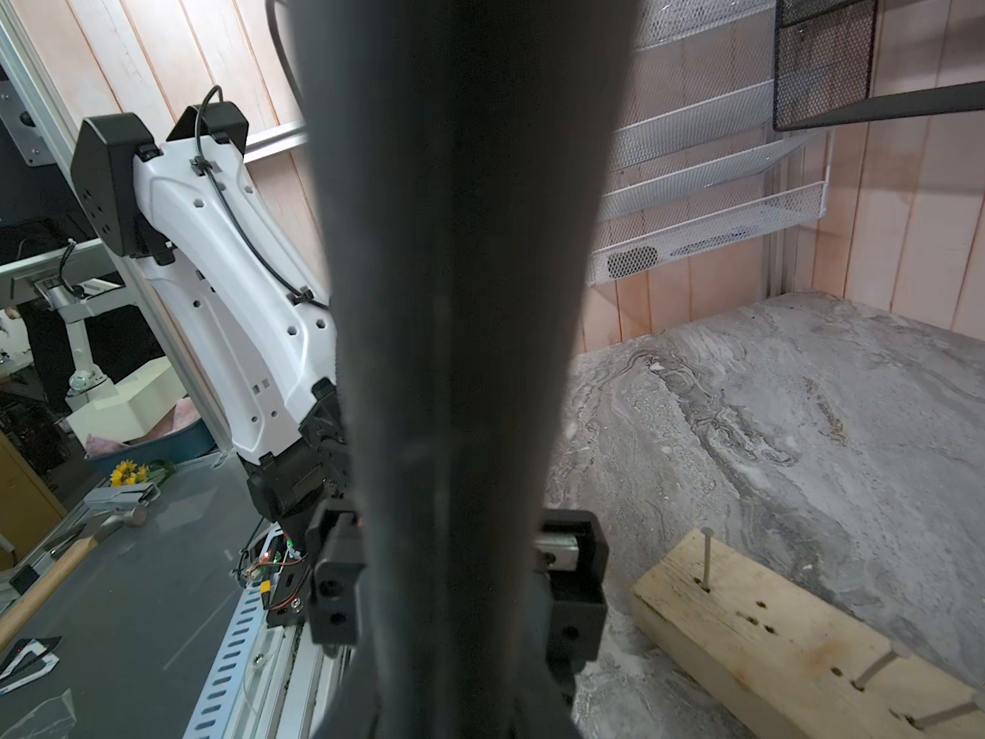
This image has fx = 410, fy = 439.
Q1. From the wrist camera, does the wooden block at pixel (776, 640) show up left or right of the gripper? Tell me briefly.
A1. Right, judging by the image.

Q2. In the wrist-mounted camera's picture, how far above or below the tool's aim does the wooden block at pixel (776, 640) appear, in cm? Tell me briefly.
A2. I'd say 17.1 centimeters down.

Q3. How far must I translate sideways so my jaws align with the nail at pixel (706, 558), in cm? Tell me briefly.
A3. Close to 17.9 centimeters to the right.

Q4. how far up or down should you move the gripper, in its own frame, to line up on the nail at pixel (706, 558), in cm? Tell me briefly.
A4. Move 15.3 centimeters down.

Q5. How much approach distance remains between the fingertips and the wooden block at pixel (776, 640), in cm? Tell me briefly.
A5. That'd be 9.8 centimeters.

